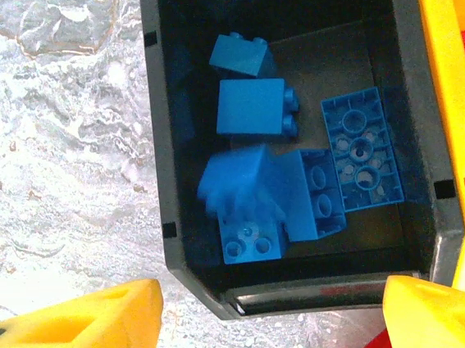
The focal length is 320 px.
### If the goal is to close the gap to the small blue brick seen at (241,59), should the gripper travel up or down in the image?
up

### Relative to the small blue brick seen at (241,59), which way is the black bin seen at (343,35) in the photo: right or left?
right

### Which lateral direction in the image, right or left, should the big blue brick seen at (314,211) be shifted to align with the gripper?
left

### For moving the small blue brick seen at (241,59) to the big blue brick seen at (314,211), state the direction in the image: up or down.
down

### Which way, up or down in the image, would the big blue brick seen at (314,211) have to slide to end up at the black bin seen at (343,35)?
up

